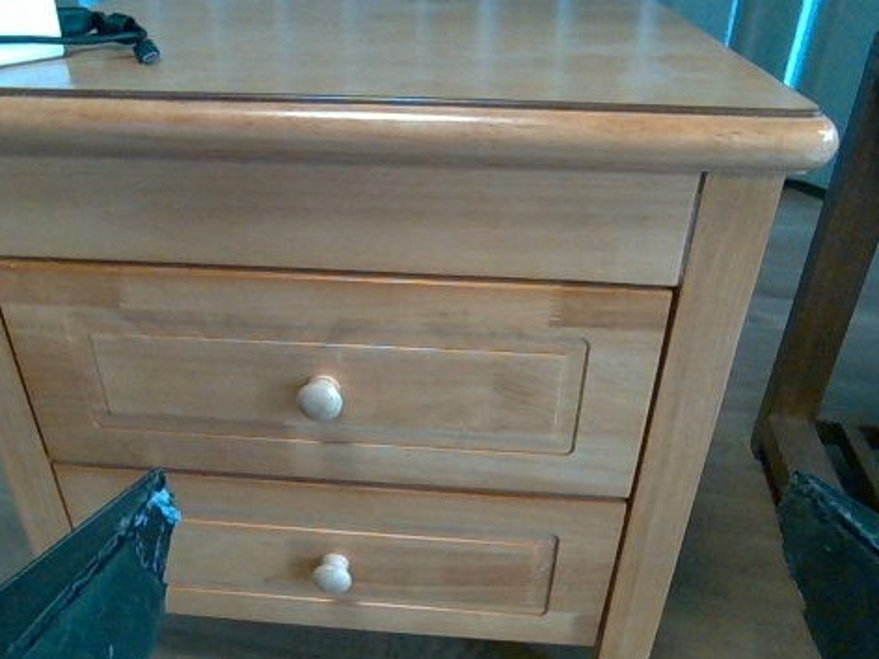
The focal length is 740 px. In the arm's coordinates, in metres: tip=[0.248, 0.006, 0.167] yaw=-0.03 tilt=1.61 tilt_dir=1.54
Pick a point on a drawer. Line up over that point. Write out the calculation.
Drawer: at (324, 369)
Going straight down, the gripper lands: below the image
Gap right in the image ≈ -0.054 m
Gap up in the image ≈ 0.280 m
Image right, in the arm's axes = (cos(yaw), sin(yaw)) = (cos(-0.03), sin(-0.03)) = (1.000, -0.030)
Image up, in the arm's axes = (-sin(yaw), cos(yaw)) = (0.030, 1.000)
Move = gap right · image right + gap up · image up = -0.054 · (1.000, -0.030) + 0.280 · (0.030, 1.000) = (-0.046, 0.282) m
Goal = tip + move = (0.248, 0.006) + (-0.046, 0.282) = (0.202, 0.288) m
Length of the move = √((-0.046)² + 0.282²) = 0.286 m
Lined up before moving (within 0.02 m)? 0.286 ≥ 0.02, so no
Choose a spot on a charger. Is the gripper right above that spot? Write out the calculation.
Charger: at (6, 21)
Going straight down, the gripper lands: below the image
Gap right in the image ≈ -0.214 m
Gap up in the image ≈ 0.332 m
Image right, in the arm's axes = (cos(yaw), sin(yaw)) = (cos(-0.03), sin(-0.03)) = (1.000, -0.030)
Image up, in the arm's axes = (-sin(yaw), cos(yaw)) = (0.030, 1.000)
Move = gap right · image right + gap up · image up = -0.214 · (1.000, -0.030) + 0.332 · (0.030, 1.000) = (-0.204, 0.338) m
Goal = tip + move = (0.248, 0.006) + (-0.204, 0.338) = (0.044, 0.344) m
Length of the move = √((-0.204)² + 0.338²) = 0.395 m
Lined up (within 0.02 m)? 0.395 ≥ 0.02, so no
